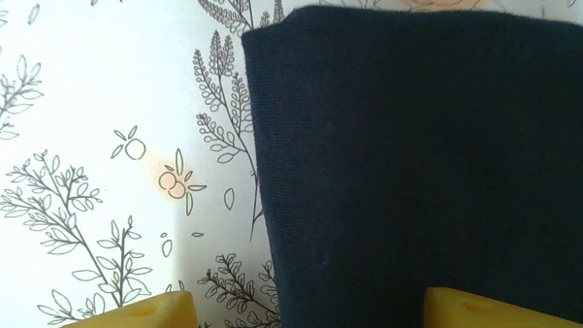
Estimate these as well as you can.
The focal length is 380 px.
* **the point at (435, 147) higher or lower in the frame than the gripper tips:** higher
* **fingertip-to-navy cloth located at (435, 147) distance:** 2 inches
